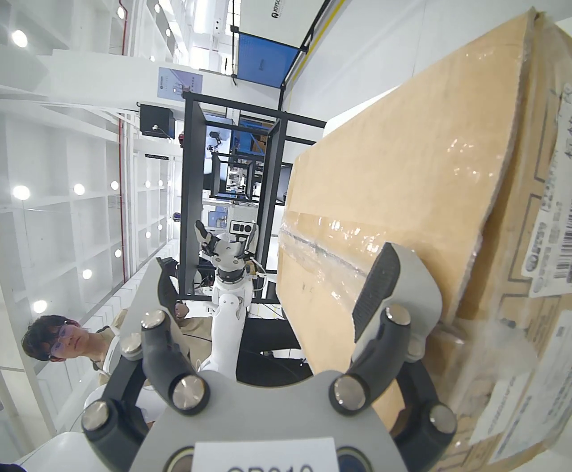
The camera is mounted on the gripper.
Compute the depth of point column 344, row 182 in camera coordinates. Report lengths in m.
Judging by eye, point column 344, row 182 is 0.185 m from the camera.
Depth to point column 63, row 84, please. Report lengths in m.
The scene depth at point column 63, row 84 is 2.767 m.
What's the range from the camera to point column 119, row 64? Report lengths in m.
Point column 119, row 64 is at a depth of 2.804 m.
Tell me which of point column 212, row 237 and point column 479, row 208 is more distant from the lens.
When point column 212, row 237 and point column 479, row 208 are compared by camera distance, the farther is point column 212, row 237.
Figure out whether point column 144, row 121 or point column 187, row 224 is nearer the camera.
Of point column 187, row 224 and point column 144, row 121, the shallower in depth is point column 187, row 224.
Compute the norm of the vector from point column 187, row 224 to point column 119, row 64. Report lengths in m.
Measured point to point, point column 187, row 224 and point column 119, row 64 are 3.657 m apart.
In the actual world, point column 144, row 121 is how far from point column 344, row 182? Report lengths in m.
Straight-line distance, point column 144, row 121 to point column 344, row 182: 4.042 m.
